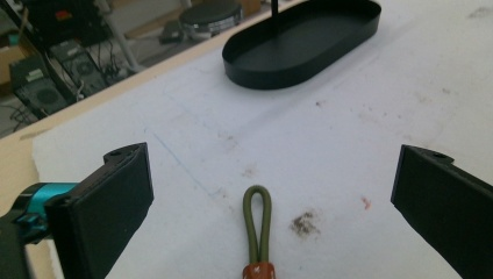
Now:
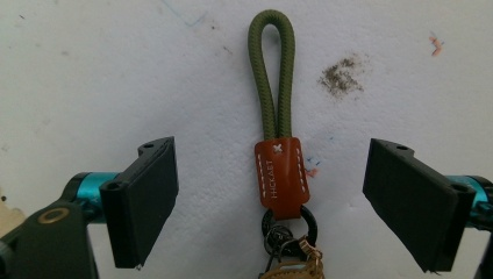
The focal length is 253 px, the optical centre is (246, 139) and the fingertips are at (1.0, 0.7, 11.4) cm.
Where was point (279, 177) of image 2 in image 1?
out of view
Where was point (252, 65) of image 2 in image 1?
[244, 216]
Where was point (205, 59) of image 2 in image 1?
[217, 215]
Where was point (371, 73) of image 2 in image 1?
[325, 221]
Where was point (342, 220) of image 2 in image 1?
out of view
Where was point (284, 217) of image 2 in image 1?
out of view
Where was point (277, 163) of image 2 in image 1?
out of view
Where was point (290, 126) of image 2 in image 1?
[267, 255]
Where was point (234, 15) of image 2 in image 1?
[237, 189]
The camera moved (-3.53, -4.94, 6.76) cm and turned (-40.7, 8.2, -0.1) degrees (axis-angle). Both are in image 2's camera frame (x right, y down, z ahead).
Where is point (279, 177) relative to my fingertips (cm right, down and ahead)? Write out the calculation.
In image 1: out of view, so can't triangulate
Depth by eye ~ 12.2 cm
Right of the camera = (x - centre x) * depth / focal length = (279 - 246) * 12.2 / 253 = 1.6 cm
Down from the camera = (y - centre y) * depth / focal length = (177 - 139) * 12.2 / 253 = 1.8 cm
Offset = (right, down, depth) - fingertips = (1.6, 1.8, 12.2) - (1.0, 0.7, 11.4) = (0.6, 1.1, 0.8) cm
Between the fingers? maybe
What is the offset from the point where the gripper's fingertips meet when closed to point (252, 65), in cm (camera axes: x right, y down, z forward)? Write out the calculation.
In image 1: (244, 216)
Lens distortion: small
With the camera's turn undone = (244, 216) rotated by (40.7, -8.2, 0.1) degrees = (205, 27)
Disparity in x = 205 - 252 = -47 px
Pixels from centre = 205 - 246 = -41 px
Depth = (focal length * move right - pixels from centre * move ahead) / disparity = (253 * (-3.53) - (-41) * 6.76) / (-47) = (-893.09 - (-277.16)) / (-47) = -615.93 / (-47) = 13.1 cm
Right of the camera = (x - centre x) * depth / focal length = (252 - 246) * 13.1 / 253 = 0.3 cm
Down from the camera = (y - centre y) * depth / focal length = (65 - 139) * 13.1 / 253 = -3.8 cm
Offset = (right, down, depth) - fingertips = (0.3, -3.8, 13.1) - (1.0, 0.7, 11.4) = (-0.7, -4.5, 1.7) cm
Between the fingers? no
